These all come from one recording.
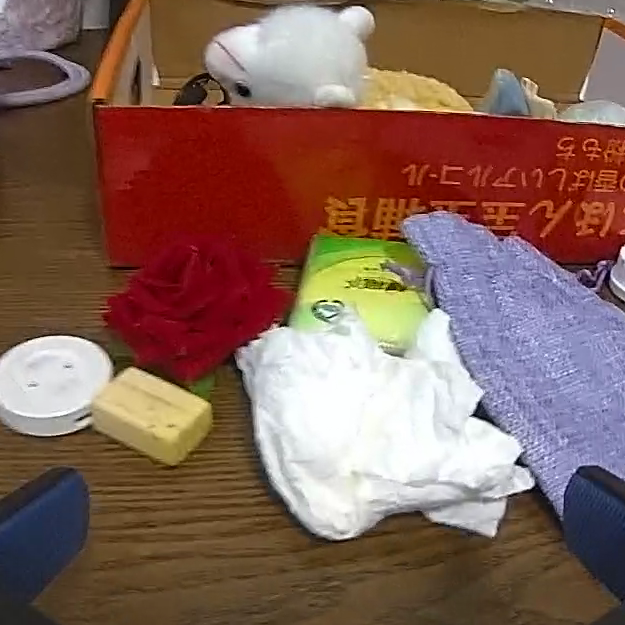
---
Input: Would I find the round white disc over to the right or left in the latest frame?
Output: left
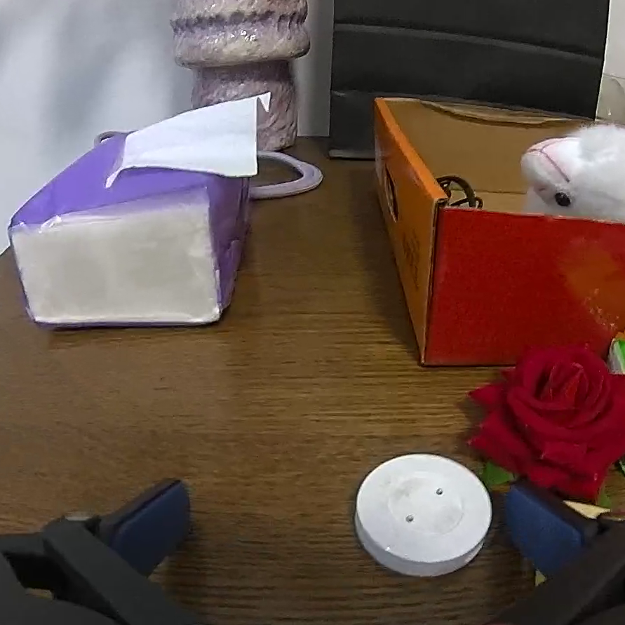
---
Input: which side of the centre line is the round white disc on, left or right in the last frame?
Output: right
